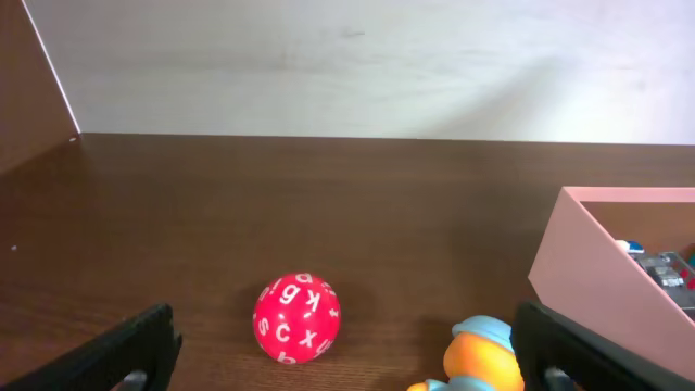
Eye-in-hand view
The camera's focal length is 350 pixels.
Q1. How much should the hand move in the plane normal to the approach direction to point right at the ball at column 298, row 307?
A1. Aligning the claw with the ball at column 298, row 307 in gripper coordinates takes 3.2 cm to the left and 9.4 cm down.

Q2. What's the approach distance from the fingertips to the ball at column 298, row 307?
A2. Moving straight along its axis, the tool tip reaches the level of the ball at column 298, row 307 after 10.3 cm.

